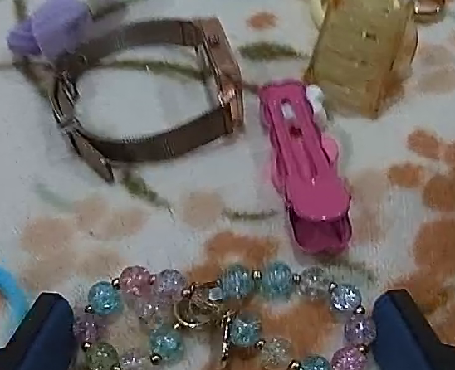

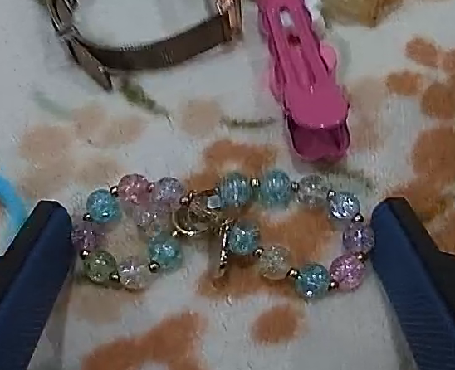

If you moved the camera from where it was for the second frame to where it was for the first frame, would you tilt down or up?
up
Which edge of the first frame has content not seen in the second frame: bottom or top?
top
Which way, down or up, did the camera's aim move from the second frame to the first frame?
up
